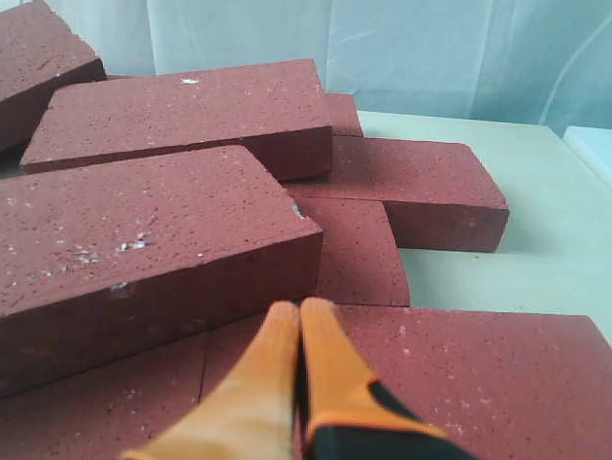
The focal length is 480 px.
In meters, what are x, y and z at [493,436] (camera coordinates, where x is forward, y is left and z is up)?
(0.244, -0.092, -0.102)

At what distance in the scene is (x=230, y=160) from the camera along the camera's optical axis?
0.331m

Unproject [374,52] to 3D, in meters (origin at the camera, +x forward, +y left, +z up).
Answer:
(0.677, -0.098, 0.255)

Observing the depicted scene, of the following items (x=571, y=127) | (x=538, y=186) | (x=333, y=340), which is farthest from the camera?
(x=571, y=127)

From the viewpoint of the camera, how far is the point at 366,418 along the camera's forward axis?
7.1 centimetres

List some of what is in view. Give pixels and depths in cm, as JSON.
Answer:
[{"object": "askew brick", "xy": [142, 249], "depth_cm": 24.9}, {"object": "flat brick", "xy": [481, 375], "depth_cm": 27.1}]

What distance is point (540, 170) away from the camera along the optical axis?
0.577 m

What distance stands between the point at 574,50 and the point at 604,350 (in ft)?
1.782

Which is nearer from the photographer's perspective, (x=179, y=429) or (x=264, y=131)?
(x=179, y=429)

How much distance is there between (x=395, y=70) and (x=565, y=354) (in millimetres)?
508

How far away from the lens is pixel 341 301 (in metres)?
0.304

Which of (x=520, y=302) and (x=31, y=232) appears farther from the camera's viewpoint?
(x=520, y=302)

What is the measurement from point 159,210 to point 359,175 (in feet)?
0.680

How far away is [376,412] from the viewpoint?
7.3 centimetres

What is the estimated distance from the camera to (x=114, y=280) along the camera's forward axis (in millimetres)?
230

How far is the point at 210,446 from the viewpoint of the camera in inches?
2.45

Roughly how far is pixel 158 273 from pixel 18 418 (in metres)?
0.091

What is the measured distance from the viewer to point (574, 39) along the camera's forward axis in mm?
667
